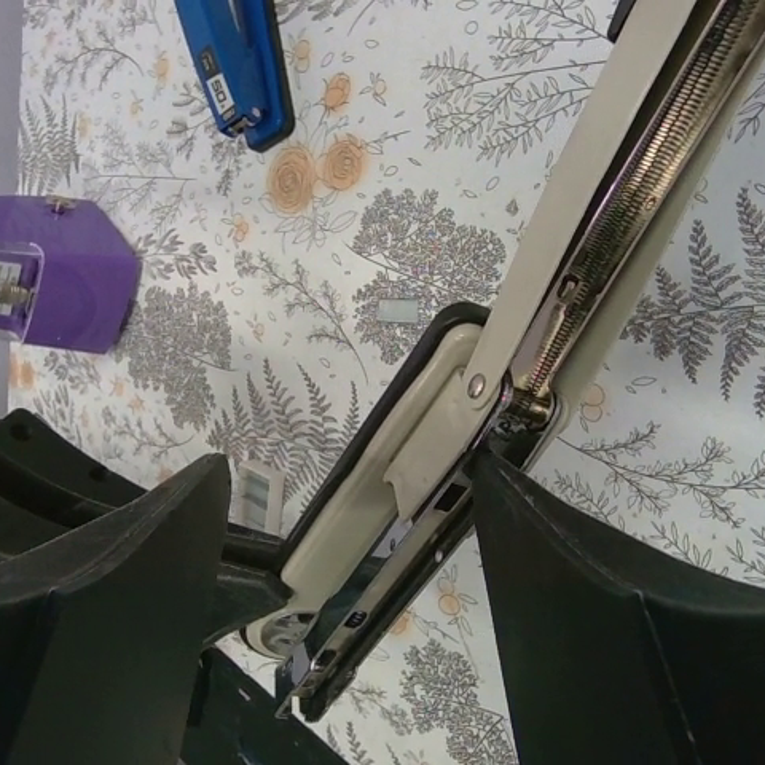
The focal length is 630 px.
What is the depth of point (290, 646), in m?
0.21
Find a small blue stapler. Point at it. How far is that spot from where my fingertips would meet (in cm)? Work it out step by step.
Where the fingertips would meet: pixel (350, 470), depth ~ 14.9 cm
Small blue stapler: pixel (233, 35), depth ~ 34.5 cm
Ahead = object depth - fingertip depth = 34.5 - 14.9 = 19.6 cm
Right of the fingertips ~ -6.7 cm
Down from the fingertips ~ -21.5 cm
Distance = sqrt(ahead**2 + right**2 + down**2) = sqrt(19.6**2 + (-6.7)**2 + (-21.5)**2) = 29.9 cm
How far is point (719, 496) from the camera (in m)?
0.24
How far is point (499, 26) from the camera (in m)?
0.28
